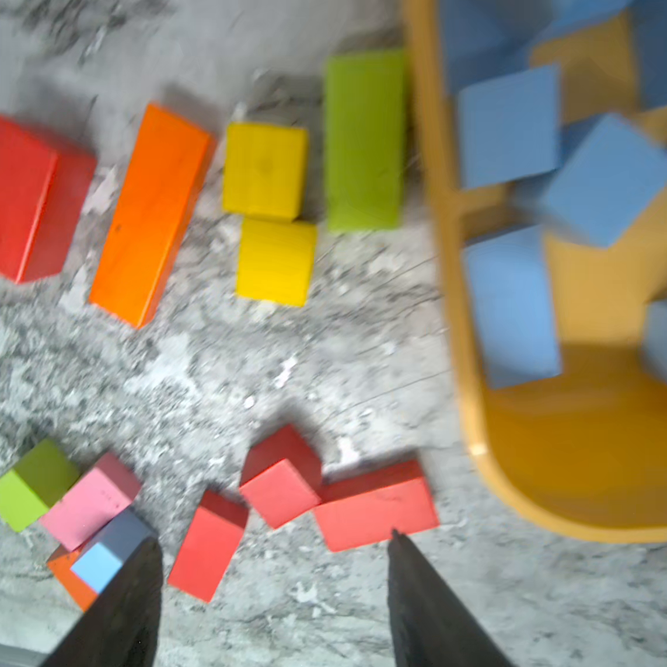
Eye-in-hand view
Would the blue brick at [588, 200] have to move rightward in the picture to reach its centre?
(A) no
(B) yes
A
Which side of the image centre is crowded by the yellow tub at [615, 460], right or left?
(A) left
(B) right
B
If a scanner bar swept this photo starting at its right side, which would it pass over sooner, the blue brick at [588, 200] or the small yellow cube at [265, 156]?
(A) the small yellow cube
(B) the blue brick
B
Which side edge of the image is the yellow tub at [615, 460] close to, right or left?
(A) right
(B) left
A
